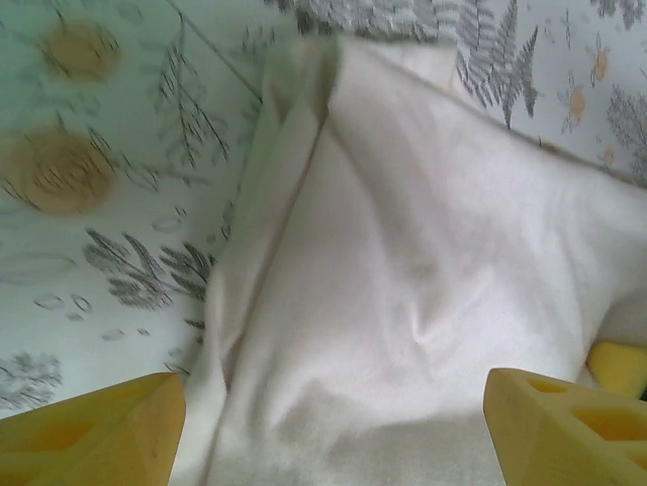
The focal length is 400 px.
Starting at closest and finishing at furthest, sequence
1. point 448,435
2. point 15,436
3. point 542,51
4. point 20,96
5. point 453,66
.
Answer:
1. point 15,436
2. point 20,96
3. point 448,435
4. point 453,66
5. point 542,51

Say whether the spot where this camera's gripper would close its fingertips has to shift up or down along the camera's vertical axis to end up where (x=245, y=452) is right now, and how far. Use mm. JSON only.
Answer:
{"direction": "down", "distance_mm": 37}

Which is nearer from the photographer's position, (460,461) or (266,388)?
(266,388)

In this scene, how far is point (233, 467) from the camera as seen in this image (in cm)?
13.3

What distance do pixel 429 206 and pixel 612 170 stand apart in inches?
6.42

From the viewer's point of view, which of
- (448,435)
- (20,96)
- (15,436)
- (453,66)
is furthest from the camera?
(453,66)

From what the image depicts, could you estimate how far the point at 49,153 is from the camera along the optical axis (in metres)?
0.121

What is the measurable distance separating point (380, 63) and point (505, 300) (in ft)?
0.373

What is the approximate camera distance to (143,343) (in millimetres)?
132

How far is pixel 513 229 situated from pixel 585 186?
0.054m

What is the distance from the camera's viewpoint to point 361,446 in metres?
0.148

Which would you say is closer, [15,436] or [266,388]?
[15,436]

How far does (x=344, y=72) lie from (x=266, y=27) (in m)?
0.035

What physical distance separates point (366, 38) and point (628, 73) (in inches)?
7.66

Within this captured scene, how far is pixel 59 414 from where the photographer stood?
7.1 cm

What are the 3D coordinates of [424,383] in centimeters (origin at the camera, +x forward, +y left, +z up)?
(16.1, -4.0, -5.7)

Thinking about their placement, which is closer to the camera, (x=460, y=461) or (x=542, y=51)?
(x=460, y=461)

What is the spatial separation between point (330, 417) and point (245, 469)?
3.3cm

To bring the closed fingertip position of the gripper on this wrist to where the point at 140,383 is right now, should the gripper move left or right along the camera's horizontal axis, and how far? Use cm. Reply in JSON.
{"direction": "left", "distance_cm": 4.2}

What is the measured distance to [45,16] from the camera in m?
0.120

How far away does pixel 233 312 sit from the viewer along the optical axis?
139 mm

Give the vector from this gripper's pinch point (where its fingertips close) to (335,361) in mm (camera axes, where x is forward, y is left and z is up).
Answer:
(50, -1, -9)

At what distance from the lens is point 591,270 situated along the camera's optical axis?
0.202 m

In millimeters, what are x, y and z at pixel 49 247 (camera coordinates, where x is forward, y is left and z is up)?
(121, 86, -1)

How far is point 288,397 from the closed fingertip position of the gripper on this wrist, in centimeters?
4.9

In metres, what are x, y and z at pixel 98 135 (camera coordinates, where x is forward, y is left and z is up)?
(0.126, 0.074, 0.035)

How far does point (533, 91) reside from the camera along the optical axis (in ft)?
0.694
